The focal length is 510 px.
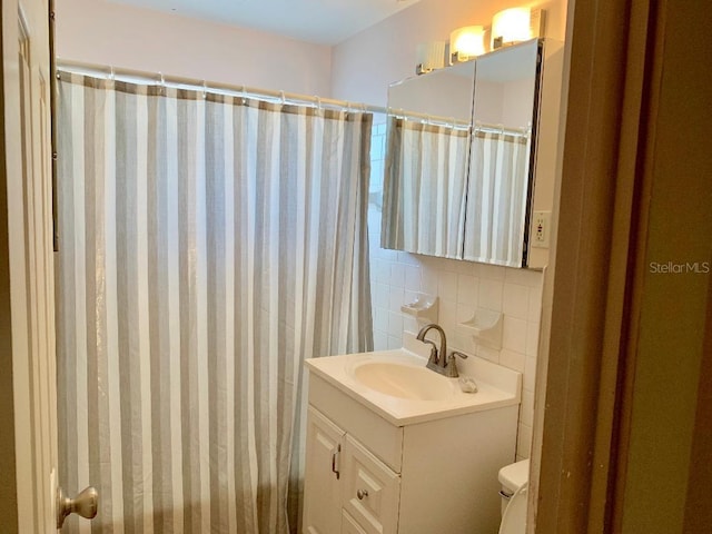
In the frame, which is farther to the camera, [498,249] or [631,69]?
[498,249]

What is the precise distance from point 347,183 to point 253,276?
57 centimetres

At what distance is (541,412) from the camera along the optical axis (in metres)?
0.59

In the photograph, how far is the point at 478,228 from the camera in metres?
1.83

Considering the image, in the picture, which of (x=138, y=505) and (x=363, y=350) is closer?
(x=138, y=505)

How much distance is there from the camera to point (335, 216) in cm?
219

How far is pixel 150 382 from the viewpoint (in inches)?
75.5

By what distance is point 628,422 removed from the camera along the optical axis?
547 millimetres

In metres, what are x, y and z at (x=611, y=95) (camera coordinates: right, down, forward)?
(0.26, -0.18, 0.52)

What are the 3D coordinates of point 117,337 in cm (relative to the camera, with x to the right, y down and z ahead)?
(-86, 25, 184)

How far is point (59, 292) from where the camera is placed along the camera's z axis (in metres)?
1.72

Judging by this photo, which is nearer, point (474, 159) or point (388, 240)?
point (474, 159)

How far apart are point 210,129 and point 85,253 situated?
2.05ft

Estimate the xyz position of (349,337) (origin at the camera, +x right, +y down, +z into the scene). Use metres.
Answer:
(-0.03, 0.32, 2.31)

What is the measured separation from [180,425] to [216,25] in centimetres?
191

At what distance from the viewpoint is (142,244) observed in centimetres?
185

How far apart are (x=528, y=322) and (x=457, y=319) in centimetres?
36

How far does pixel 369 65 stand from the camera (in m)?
2.51

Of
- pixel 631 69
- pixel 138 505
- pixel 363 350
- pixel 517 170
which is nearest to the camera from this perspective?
pixel 631 69

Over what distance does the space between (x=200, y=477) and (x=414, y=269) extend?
1219 mm

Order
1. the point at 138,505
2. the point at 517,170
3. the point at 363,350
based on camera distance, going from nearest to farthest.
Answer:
the point at 517,170 < the point at 138,505 < the point at 363,350

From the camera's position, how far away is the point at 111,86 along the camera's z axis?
5.73 ft

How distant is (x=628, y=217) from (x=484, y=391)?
1.35m
